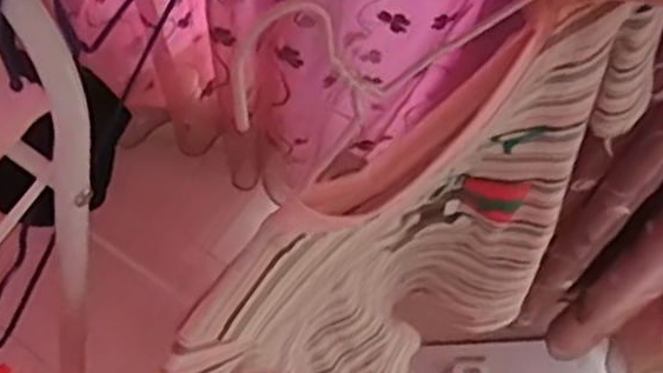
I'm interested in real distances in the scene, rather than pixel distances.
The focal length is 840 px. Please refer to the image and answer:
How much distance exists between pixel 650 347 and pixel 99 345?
2.630 feet

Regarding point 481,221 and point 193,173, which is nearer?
point 481,221

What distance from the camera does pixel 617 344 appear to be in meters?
1.19

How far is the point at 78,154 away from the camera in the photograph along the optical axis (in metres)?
0.38

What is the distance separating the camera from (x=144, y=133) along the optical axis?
4.418 ft

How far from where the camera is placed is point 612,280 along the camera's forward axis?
98.3cm

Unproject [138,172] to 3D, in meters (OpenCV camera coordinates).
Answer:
(-0.310, -0.023, 1.339)

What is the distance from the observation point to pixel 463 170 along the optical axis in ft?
2.08

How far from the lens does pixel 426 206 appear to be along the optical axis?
27.81 inches

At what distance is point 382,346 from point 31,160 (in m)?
0.49

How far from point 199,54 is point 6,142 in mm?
775

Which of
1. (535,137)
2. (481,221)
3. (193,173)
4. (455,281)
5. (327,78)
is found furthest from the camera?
(193,173)

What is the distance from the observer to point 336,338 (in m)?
0.75

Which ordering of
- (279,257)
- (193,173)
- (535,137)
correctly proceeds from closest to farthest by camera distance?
(279,257), (535,137), (193,173)

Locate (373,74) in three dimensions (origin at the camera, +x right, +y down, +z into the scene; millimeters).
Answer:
(51, -135, 1019)

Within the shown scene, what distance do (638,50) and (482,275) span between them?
29.5 centimetres

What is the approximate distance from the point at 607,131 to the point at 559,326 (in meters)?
0.55

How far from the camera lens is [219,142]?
4.348 ft

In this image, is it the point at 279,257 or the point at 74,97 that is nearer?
the point at 74,97

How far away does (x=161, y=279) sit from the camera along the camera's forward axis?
1330 millimetres

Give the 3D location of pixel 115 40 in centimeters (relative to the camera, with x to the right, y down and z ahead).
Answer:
(-31.0, -21.0, 119.8)

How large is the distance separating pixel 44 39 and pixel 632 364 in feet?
3.42
